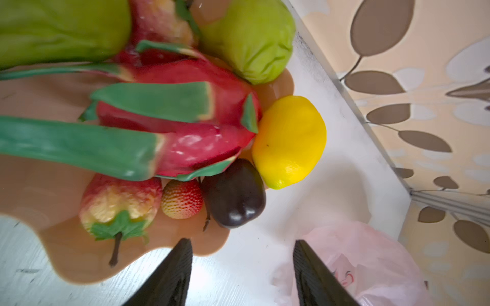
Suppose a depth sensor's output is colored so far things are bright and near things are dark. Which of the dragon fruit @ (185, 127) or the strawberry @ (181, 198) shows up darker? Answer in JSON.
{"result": "the dragon fruit"}
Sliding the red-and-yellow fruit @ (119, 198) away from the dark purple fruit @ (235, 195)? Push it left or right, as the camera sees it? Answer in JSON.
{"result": "left"}
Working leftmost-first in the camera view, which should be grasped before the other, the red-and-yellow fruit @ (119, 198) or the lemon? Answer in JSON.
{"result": "the red-and-yellow fruit"}
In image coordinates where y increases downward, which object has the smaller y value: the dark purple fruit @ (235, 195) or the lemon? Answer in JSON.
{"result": "the lemon"}
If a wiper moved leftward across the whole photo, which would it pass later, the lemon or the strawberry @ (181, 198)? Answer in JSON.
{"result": "the strawberry"}
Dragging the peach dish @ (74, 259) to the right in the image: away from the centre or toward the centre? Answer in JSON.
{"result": "toward the centre"}
